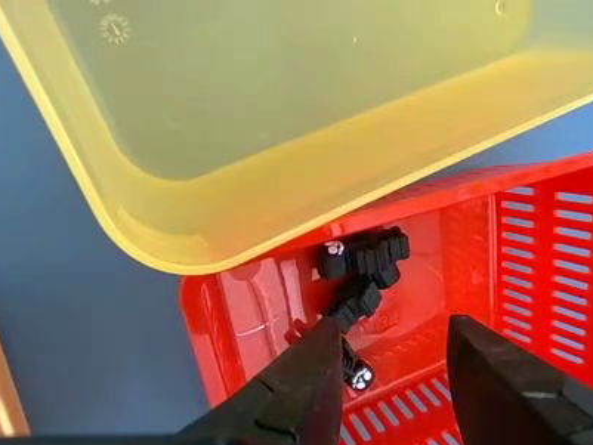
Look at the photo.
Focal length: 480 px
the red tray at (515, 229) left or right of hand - right
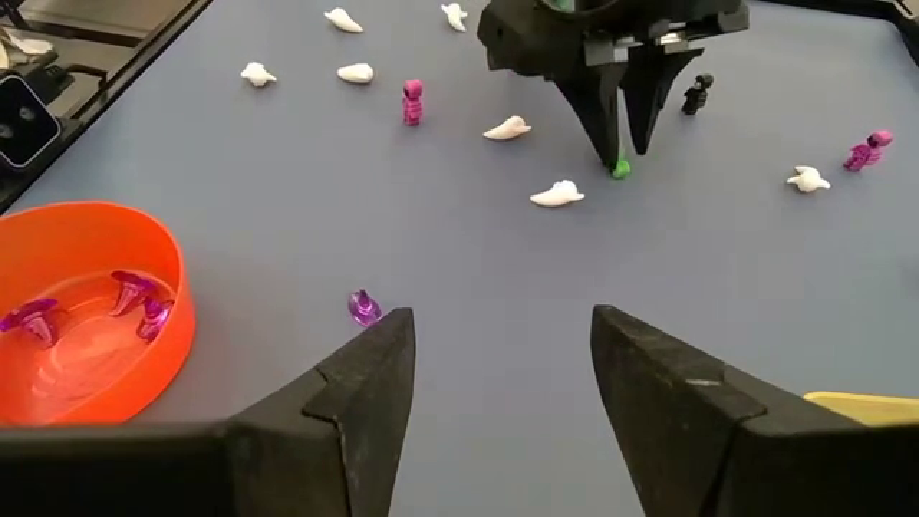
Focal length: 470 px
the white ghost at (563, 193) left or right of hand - right
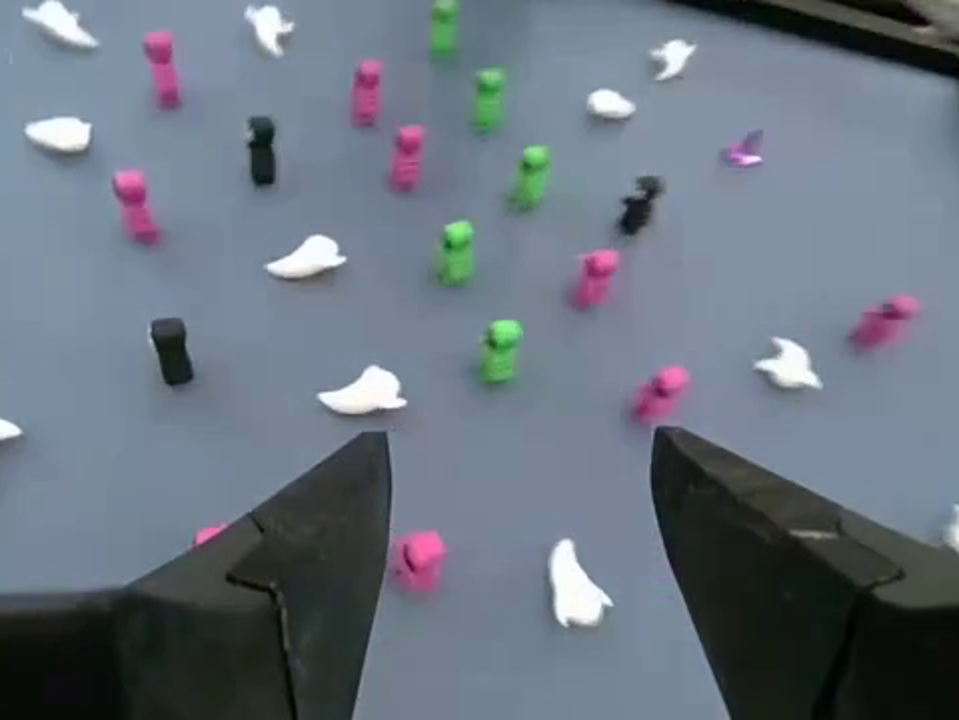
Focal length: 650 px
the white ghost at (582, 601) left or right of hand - right
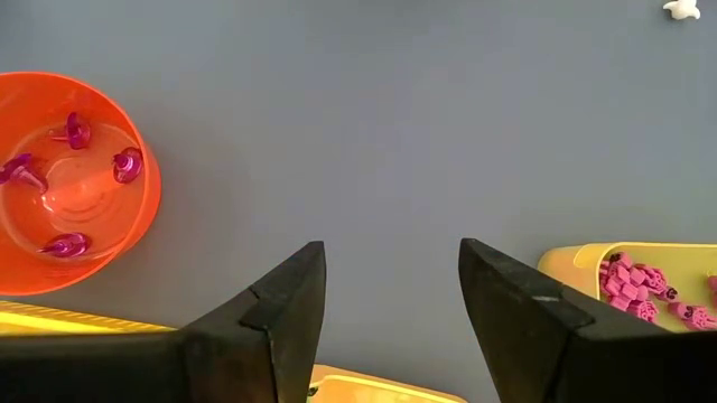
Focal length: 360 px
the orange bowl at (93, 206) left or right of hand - left
